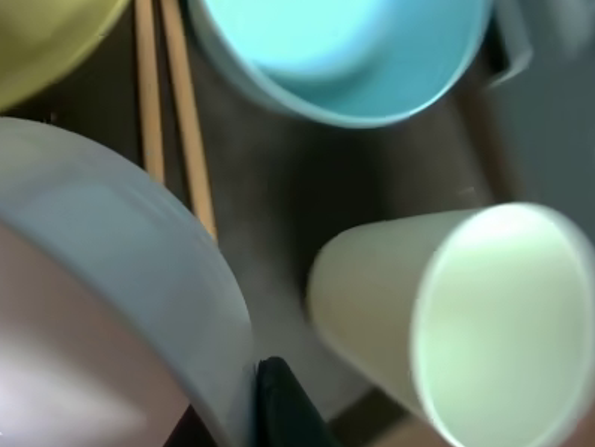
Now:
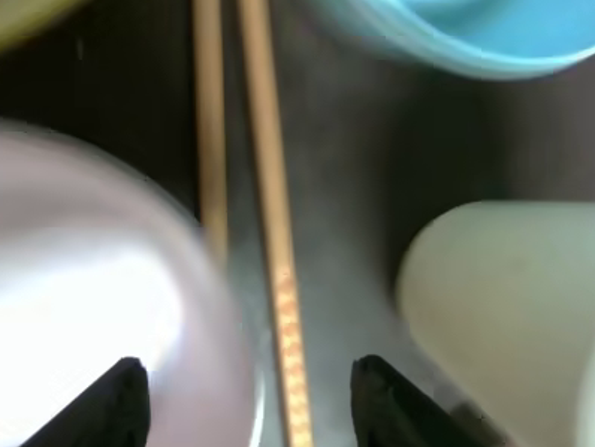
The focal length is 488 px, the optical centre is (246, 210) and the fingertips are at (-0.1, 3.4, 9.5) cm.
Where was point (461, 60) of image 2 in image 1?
[323, 119]
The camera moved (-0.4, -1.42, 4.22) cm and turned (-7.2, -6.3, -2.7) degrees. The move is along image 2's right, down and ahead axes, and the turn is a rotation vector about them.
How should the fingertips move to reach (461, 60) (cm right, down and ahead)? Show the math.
In image 1: (323, 119)
Lens distortion: small
Without the rotation = (323, 119) rotated by (7.2, 6.3, 2.7) degrees = (389, 56)
Parallax in x = 389 - 461 = -72 px
Pixels from centre = 389 - 246 = 143 px
Depth = (focal length · move right - pixels from centre · move ahead) / parallax = (488 · (-0.4) - 143 · 4.22) / (-72) = (-195.2 - 603.46) / (-72) = -798.66 / (-72) = 11.1 cm
Right of the camera = (x - centre x) · depth / focal length = (461 - 246) · 11.1 / 488 = 4.9 cm
Down from the camera = (y - centre y) · depth / focal length = (60 - 210) · 11.1 / 488 = -3.4 cm
From the fingertips = (right, down, depth) - fingertips = (4.9, -3.4, 11.1) - (-0.1, 3.4, 9.5) = (5.0, -6.8, 1.6) cm
Is that point where the fingertips would close? no
